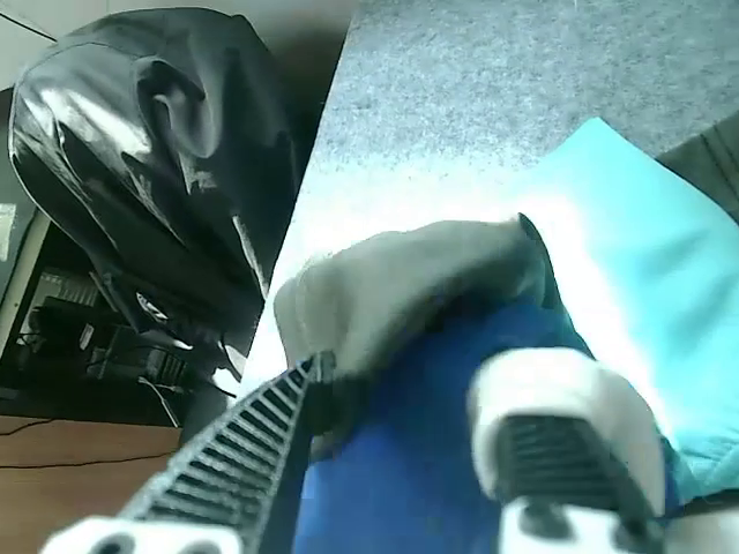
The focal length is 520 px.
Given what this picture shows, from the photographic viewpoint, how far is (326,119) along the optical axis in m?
0.450

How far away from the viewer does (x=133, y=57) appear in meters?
0.468

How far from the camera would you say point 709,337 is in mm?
212

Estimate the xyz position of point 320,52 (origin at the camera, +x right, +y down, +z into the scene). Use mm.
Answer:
(-49, -232, 537)

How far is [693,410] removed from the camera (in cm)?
20.8

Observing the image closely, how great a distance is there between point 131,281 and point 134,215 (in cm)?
22.0

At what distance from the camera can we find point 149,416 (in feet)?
4.410

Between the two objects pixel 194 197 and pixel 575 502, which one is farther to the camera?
pixel 194 197

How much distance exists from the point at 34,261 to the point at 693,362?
121.7 cm

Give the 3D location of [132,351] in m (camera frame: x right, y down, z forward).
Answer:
(-0.620, 0.192, 1.377)

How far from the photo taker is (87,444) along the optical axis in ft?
3.831

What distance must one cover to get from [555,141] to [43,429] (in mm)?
1203

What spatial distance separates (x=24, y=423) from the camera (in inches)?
42.77

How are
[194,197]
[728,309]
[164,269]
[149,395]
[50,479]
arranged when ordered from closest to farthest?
[728,309] < [194,197] < [164,269] < [50,479] < [149,395]

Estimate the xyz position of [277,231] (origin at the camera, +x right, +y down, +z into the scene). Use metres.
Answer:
(-0.085, -0.044, 0.491)

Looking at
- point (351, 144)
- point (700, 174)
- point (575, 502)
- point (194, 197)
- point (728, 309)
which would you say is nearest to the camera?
point (575, 502)

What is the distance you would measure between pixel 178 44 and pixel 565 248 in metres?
0.383

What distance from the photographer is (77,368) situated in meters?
1.262

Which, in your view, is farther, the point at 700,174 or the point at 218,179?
the point at 218,179

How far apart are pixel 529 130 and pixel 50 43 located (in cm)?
63.8

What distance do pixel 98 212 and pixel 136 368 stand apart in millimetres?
884

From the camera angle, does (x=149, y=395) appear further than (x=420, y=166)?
Yes

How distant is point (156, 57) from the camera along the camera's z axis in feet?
1.498
